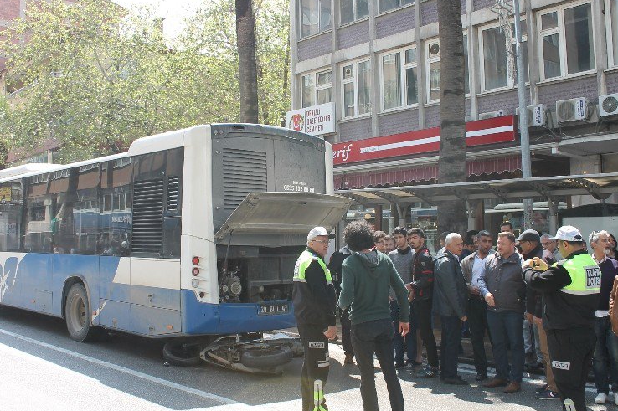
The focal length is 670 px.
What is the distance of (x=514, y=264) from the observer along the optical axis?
776 centimetres

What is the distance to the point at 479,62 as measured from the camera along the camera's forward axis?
18.9 m

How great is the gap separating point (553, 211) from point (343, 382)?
5415 mm

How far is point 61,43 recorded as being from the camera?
2812cm

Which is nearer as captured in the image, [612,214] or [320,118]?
[612,214]

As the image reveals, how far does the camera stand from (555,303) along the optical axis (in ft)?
19.2

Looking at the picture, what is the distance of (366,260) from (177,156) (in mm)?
3911

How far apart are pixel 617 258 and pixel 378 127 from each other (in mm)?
12512

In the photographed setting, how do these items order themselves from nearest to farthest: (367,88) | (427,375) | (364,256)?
(364,256), (427,375), (367,88)

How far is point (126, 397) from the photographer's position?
7223mm

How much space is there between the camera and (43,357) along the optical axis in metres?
9.39

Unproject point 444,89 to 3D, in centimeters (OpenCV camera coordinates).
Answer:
(252, -217, 1269)

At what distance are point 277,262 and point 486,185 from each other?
4.06 metres

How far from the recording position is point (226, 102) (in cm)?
3272

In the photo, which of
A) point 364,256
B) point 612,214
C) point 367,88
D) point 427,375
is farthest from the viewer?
point 367,88

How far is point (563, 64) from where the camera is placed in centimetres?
1712

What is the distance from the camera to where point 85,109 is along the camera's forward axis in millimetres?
27288

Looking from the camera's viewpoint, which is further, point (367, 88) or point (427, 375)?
point (367, 88)

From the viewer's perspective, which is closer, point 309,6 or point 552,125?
point 552,125

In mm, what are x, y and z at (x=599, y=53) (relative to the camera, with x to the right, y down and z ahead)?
(6899, -3614, 16299)

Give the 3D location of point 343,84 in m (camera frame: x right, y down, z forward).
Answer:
(1.17, -4.12, 22.95)

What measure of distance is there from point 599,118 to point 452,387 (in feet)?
33.6

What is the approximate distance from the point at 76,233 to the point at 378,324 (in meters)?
6.76
